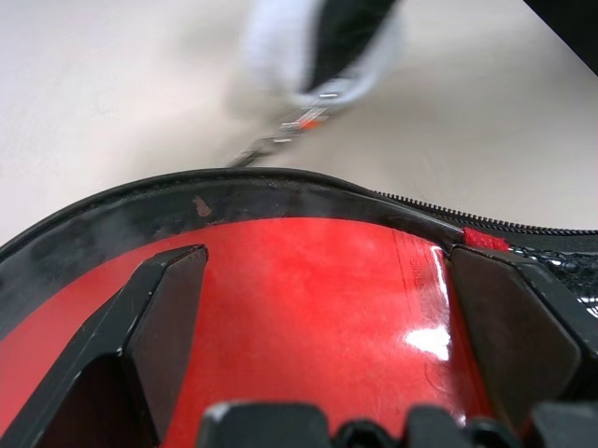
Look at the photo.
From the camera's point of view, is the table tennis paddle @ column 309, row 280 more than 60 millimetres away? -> Yes
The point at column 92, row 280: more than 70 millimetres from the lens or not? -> Yes
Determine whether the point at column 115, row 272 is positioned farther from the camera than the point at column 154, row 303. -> Yes
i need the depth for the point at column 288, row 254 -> Approximately 111 millimetres
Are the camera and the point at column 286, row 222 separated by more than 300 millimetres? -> No
